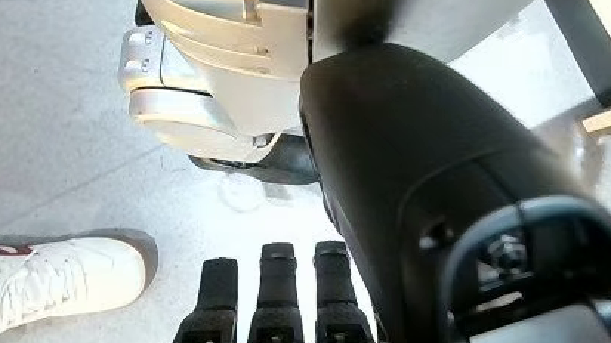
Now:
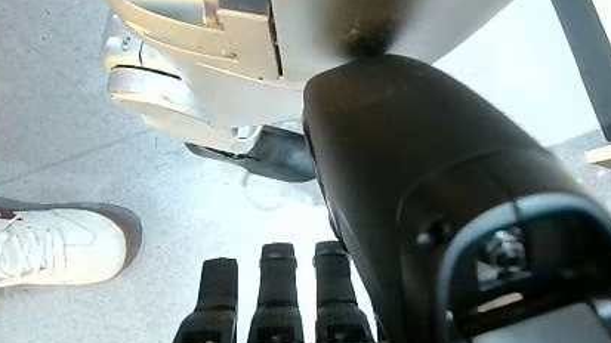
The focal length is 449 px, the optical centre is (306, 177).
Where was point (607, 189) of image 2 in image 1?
[607, 158]
